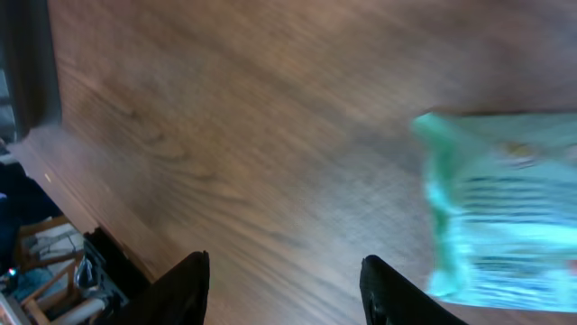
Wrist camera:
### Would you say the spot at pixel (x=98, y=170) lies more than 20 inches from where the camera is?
No.

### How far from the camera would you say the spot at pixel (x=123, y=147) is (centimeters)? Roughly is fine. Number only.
28

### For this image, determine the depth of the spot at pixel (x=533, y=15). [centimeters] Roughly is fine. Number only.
10

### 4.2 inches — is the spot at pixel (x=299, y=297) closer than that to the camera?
No.

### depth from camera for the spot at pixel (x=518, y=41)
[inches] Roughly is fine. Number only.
4

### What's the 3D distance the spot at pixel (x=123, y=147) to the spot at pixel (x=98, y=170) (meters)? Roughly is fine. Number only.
0.08

